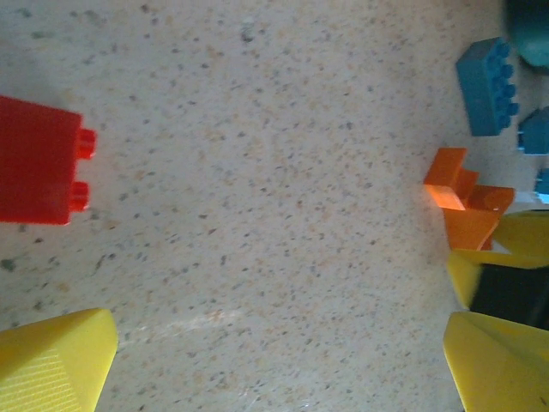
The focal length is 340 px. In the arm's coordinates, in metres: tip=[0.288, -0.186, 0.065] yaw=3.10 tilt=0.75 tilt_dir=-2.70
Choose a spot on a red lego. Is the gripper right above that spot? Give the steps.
Red lego: pixel (45, 139)
Going straight down, the gripper lands at: (194, 274)
Error right in the picture ≈ -0.047 m
Error up in the picture ≈ 0.052 m
Picture right, in the arm's axes = (cos(yaw), sin(yaw)) = (cos(3.10), sin(3.10)) = (-0.999, 0.042)
Picture up, in the arm's axes = (-sin(yaw), cos(yaw)) = (-0.042, -0.999)
Move = error right × picture right + error up × picture up = -0.047 × (-0.999, 0.042) + 0.052 × (-0.042, -0.999) = (0.045, -0.054) m
New position = tip + move = (0.288, -0.186) + (0.045, -0.054) = (0.333, -0.240) m
Length of the move = √(0.045² + (-0.054)²) = 0.070 m
Lined up (within 0.02 m)? 0.070 ≥ 0.02, so no
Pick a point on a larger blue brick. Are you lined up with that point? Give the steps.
Larger blue brick: pixel (485, 73)
Going straight down, the gripper lands at: (194, 274)
Error right in the picture ≈ 0.208 m
Error up in the picture ≈ 0.104 m
Picture right, in the arm's axes = (cos(yaw), sin(yaw)) = (cos(3.10), sin(3.10)) = (-0.999, 0.042)
Picture up, in the arm's axes = (-sin(yaw), cos(yaw)) = (-0.042, -0.999)
Move = error right × picture right + error up × picture up = 0.208 × (-0.999, 0.042) + 0.104 × (-0.042, -0.999) = (-0.212, -0.095) m
New position = tip + move = (0.288, -0.186) + (-0.212, -0.095) = (0.076, -0.281) m
Length of the move = √((-0.212)² + (-0.095)²) = 0.232 m
Lined up (within 0.02 m)? 0.232 ≥ 0.02, so no
